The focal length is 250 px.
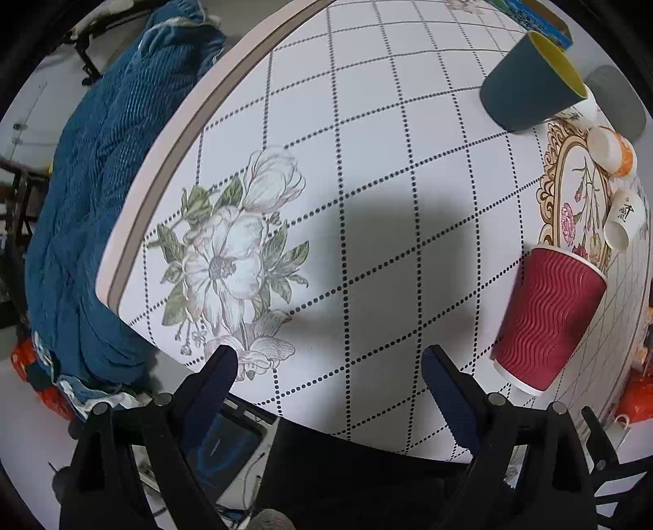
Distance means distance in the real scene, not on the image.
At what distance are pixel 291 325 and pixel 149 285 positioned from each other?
16.8 centimetres

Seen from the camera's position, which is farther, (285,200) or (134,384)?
(134,384)

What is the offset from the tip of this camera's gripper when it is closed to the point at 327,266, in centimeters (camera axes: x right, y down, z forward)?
(0.2, -4.2, 9.6)

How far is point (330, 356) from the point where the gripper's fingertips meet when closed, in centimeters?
11.1

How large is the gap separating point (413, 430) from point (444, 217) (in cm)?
24.0

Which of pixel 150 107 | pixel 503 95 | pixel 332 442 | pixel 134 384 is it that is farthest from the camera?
pixel 134 384

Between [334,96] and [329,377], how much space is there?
0.290 meters

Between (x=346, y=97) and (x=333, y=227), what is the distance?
14.5cm

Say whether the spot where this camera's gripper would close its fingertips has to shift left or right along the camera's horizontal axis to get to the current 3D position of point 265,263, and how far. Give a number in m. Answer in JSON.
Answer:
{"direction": "left", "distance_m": 0.055}

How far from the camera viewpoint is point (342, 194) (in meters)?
0.223

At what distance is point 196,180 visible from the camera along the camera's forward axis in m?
0.221

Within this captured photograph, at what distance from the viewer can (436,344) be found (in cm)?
23.0

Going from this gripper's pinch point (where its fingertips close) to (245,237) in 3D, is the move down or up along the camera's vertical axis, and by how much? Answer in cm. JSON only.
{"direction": "up", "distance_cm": 6.8}

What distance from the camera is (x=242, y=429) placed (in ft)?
3.671

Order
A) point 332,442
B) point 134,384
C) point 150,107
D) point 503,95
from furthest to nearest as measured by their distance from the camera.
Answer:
point 134,384
point 150,107
point 332,442
point 503,95

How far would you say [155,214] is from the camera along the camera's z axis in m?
0.223

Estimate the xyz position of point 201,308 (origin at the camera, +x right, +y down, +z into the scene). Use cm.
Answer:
(-12.6, 3.5, 22.9)

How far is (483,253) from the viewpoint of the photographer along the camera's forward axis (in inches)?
8.88

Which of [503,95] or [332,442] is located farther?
[332,442]

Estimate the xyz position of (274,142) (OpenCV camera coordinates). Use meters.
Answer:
(-0.051, -0.130, 0.219)

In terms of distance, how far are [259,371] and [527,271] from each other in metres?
0.312

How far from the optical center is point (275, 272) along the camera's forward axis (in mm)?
227

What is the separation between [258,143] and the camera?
0.719 ft

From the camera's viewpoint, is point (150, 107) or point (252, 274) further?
point (150, 107)

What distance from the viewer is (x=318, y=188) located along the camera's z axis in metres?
0.222

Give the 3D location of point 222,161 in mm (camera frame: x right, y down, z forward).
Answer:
(-105, -115, 220)

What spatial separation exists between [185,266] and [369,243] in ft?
0.607
